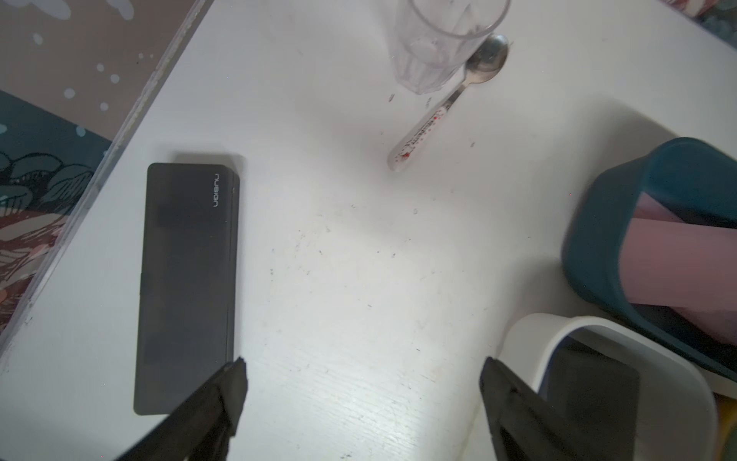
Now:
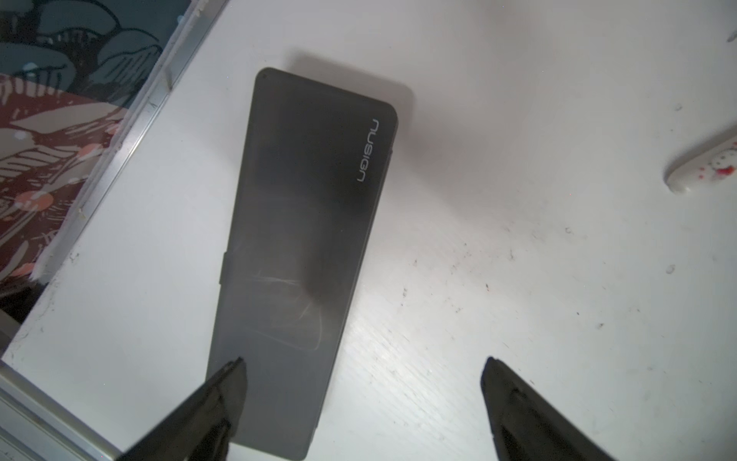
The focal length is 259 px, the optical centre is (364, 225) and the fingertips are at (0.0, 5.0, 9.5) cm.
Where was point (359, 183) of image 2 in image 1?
[215, 207]
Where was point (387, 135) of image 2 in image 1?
[224, 179]
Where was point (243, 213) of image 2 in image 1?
[150, 247]
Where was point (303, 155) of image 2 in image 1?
[180, 202]
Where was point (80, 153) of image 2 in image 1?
[31, 252]
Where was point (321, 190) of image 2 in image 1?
[195, 218]
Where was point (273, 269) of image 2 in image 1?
[177, 274]
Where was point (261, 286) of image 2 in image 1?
[170, 288]
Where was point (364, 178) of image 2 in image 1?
[217, 204]
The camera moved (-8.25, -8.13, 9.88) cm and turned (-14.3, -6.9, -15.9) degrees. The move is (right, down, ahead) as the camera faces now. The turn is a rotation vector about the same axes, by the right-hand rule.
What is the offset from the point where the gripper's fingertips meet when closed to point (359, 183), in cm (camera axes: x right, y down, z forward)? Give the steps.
In image 1: (215, 207)
Lens distortion: small
Corrected for the turn = (215, 207) rotated by (14.3, 6.9, 15.9) degrees = (265, 106)
Shift in x = 265 - 359 = -94 px
Pixels from centre = 265 - 364 = -99 px
Depth = (focal length * move right - pixels from centre * move ahead) / shift = (259 * (-8.25) - (-99) * 9.88) / (-94) = (-2136.75 - (-978.12)) / (-94) = -1158.63 / (-94) = 12.3 cm
Right of the camera = (x - centre x) * depth / focal length = (359 - 364) * 12.3 / 259 = -0.2 cm
Down from the camera = (y - centre y) * depth / focal length = (183 - 225) * 12.3 / 259 = -2.0 cm
From the fingertips = (right, down, depth) - fingertips = (-0.2, -2.0, 12.3) - (0.0, 5.0, 9.5) = (-0.2, -7.0, 2.8) cm
Would closing now pinch that exact spot? no
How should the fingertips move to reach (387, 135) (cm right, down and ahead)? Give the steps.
In image 1: (224, 179)
Lens distortion: small
Corrected for the turn = (224, 179) rotated by (14.3, 6.9, 15.9) degrees = (278, 78)
Shift in x = 278 - 387 = -109 px
Pixels from centre = 278 - 364 = -86 px
Depth = (focal length * move right - pixels from centre * move ahead) / shift = (259 * (-8.25) - (-86) * 9.88) / (-109) = (-2136.75 - (-849.68)) / (-109) = -1287.07 / (-109) = 11.8 cm
Right of the camera: about 1.0 cm
Down from the camera: about -3.8 cm
From the fingertips = (right, down, depth) - fingertips = (1.0, -3.8, 11.8) - (0.0, 5.0, 9.5) = (1.0, -8.8, 2.3) cm
Would closing now pinch that exact spot? no
